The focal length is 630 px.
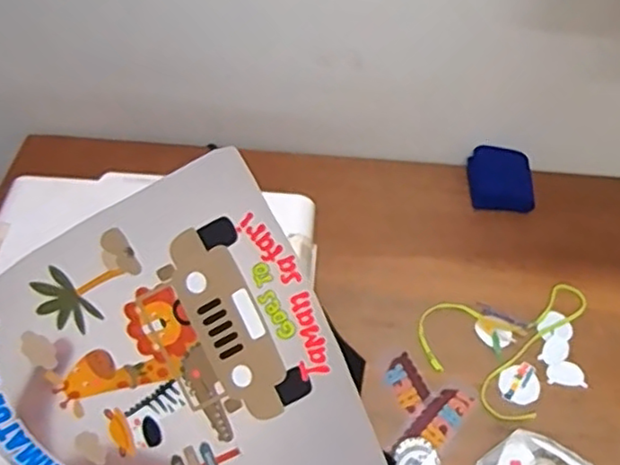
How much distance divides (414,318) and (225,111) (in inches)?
18.56

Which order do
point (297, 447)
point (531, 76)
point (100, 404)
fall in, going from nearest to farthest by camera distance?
point (297, 447), point (100, 404), point (531, 76)

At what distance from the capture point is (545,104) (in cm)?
105.4

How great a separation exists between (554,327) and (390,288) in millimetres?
258

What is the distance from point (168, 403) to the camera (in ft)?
1.106

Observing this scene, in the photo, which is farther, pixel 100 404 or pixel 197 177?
pixel 100 404

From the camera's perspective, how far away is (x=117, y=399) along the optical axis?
0.347 m

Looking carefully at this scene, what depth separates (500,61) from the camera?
101.8cm

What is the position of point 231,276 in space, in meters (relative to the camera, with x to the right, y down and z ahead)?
(-0.039, 0.022, 0.317)

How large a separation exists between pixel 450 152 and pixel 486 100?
116 mm

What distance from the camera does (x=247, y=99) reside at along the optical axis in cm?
107.0

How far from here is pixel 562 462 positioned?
79.9 centimetres

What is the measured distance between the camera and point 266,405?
0.314 metres

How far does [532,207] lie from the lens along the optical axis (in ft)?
3.553

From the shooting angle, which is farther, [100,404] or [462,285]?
[462,285]

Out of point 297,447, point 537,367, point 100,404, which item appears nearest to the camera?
point 297,447

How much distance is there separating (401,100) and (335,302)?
0.371 m

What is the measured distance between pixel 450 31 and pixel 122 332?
0.818 meters

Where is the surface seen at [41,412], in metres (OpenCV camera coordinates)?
(-0.142, 0.096, 0.350)

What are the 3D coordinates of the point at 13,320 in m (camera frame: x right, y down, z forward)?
(-0.152, 0.045, 0.337)

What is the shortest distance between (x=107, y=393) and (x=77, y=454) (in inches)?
1.69

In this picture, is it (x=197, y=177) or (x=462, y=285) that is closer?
(x=197, y=177)

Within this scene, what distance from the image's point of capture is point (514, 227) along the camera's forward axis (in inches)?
41.76
